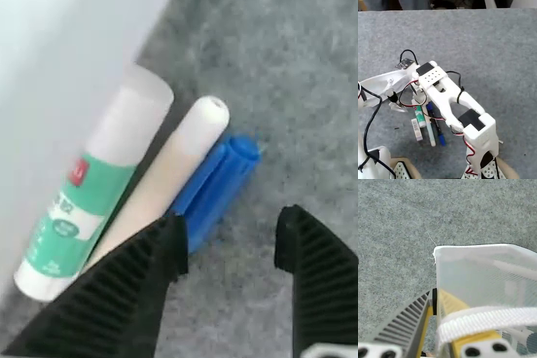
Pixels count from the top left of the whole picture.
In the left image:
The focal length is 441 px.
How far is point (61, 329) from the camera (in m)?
0.090
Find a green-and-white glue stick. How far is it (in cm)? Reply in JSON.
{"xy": [90, 200], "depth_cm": 12.6}
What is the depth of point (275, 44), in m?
0.114
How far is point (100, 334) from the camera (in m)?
0.089
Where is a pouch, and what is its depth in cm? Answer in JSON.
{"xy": [22, 45], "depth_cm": 11.7}
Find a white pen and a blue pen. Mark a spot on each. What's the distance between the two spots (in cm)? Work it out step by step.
White pen: at (182, 152), depth ≈ 12.8 cm
Blue pen: at (216, 185), depth ≈ 13.5 cm
Gap across the image ≈ 1.4 cm
Depth gap = 13.5 - 12.8 = 0.7 cm
Total distance = √(gap across the image² + depth gap²) = √(1.4² + 0.7²) = 1.6 cm
